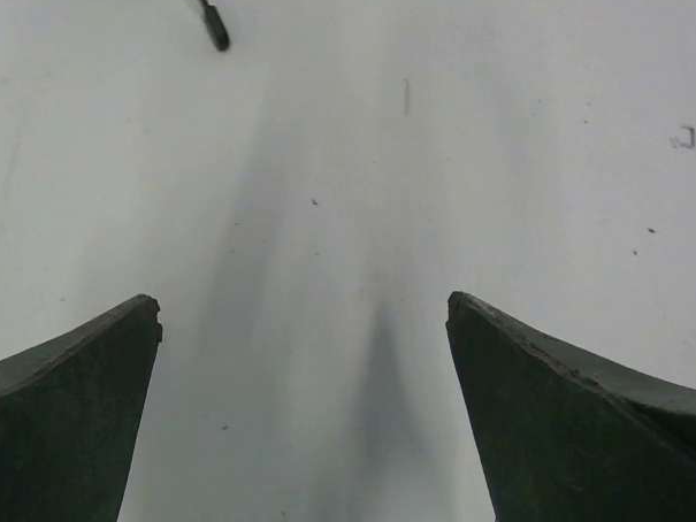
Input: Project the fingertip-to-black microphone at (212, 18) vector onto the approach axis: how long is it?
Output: about 0.189 m
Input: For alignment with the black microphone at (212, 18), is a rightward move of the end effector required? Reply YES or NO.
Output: NO
